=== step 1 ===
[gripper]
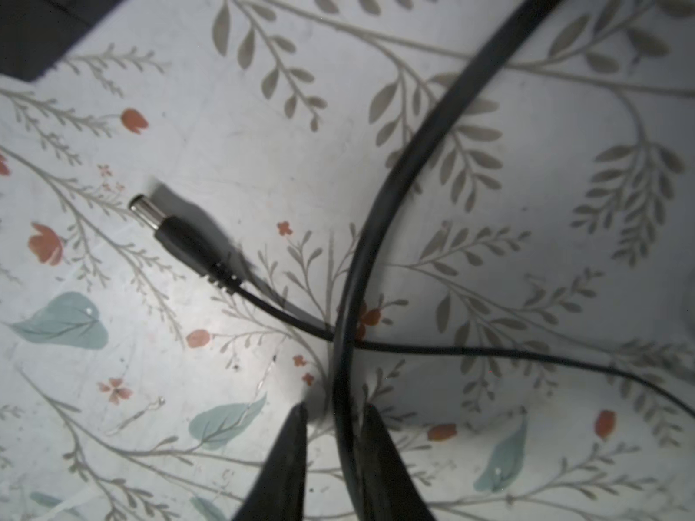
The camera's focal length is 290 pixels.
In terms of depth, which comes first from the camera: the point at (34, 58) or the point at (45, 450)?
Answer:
The point at (34, 58)
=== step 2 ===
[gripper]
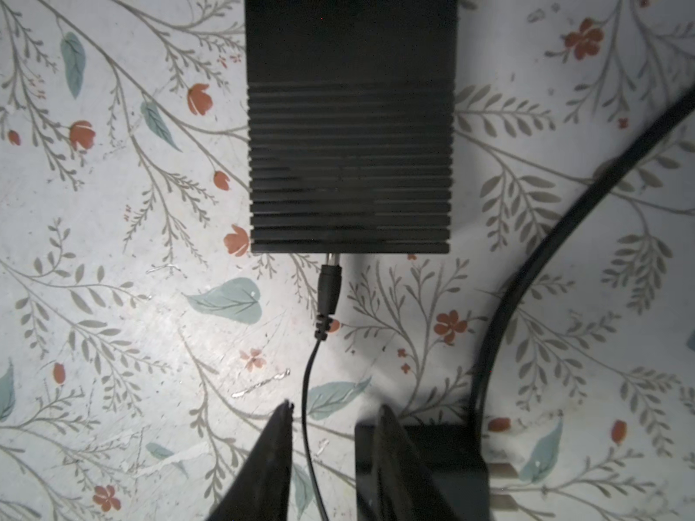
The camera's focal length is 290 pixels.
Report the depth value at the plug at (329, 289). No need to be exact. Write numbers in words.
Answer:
Eleven centimetres
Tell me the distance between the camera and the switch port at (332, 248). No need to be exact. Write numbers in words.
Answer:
Ten centimetres
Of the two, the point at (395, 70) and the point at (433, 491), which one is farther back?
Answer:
The point at (395, 70)
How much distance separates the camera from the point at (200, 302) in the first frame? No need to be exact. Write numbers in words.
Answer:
Nine centimetres
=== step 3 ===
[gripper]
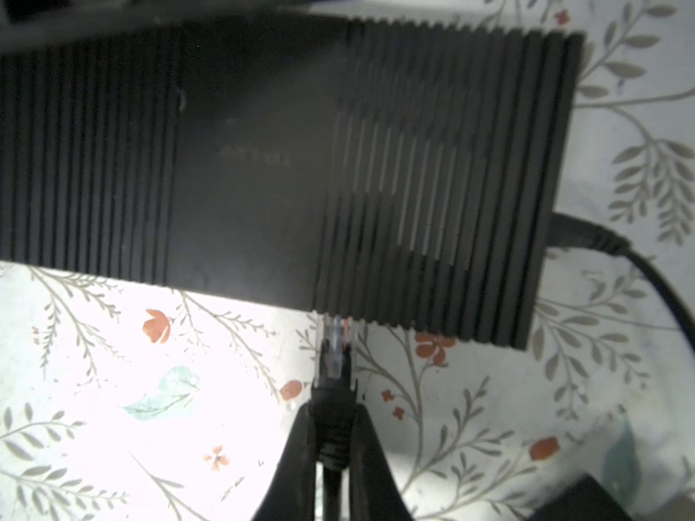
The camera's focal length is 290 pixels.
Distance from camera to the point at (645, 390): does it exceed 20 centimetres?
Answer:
No
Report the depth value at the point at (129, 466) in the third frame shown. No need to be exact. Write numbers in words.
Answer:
Eleven centimetres
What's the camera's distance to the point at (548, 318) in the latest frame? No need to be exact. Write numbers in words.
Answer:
Ten centimetres
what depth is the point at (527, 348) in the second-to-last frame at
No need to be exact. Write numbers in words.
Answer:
Thirteen centimetres
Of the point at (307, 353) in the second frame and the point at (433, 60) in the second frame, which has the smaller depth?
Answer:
The point at (433, 60) in the second frame
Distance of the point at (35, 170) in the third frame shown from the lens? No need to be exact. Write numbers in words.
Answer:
Eight centimetres
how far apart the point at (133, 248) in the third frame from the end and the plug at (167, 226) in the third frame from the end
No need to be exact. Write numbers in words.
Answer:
Two centimetres
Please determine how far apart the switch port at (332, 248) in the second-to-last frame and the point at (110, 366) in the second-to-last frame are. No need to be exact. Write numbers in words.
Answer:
Twelve centimetres
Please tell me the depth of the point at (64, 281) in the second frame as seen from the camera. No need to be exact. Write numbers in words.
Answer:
Thirteen centimetres
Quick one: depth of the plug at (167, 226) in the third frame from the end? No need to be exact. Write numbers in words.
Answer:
Eight centimetres
